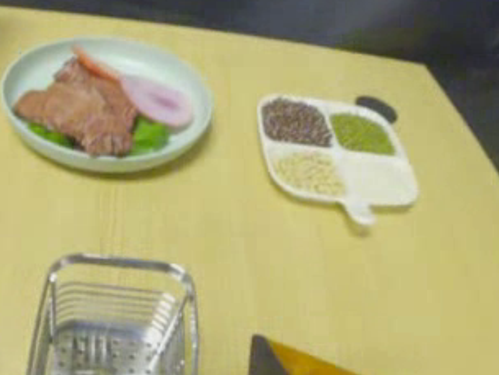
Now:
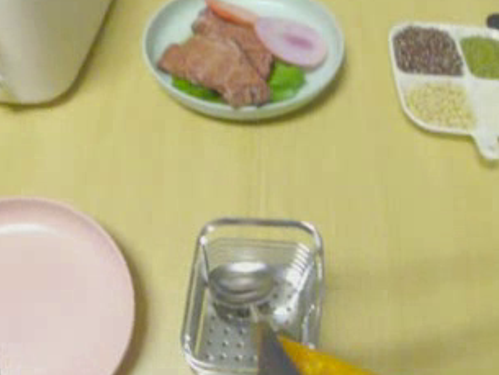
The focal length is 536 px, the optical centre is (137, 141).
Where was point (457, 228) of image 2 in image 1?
[329, 292]
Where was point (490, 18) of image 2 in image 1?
[359, 98]
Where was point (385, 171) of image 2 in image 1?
[248, 233]
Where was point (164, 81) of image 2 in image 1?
[19, 124]
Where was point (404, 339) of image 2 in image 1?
out of view
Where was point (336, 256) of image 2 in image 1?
[201, 312]
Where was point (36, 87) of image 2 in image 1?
out of view
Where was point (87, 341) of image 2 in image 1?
out of view
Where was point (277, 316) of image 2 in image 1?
out of view
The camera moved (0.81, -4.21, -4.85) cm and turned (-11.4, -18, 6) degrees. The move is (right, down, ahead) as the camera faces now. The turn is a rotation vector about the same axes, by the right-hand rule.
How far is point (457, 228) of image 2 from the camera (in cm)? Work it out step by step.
Same point in image 1: (329, 292)
Lens distortion: too large to triangulate
Depth ≈ 38.0 cm
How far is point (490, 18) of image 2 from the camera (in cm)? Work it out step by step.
Same point in image 1: (359, 98)
Lens distortion: too large to triangulate
Depth ≈ 53.1 cm
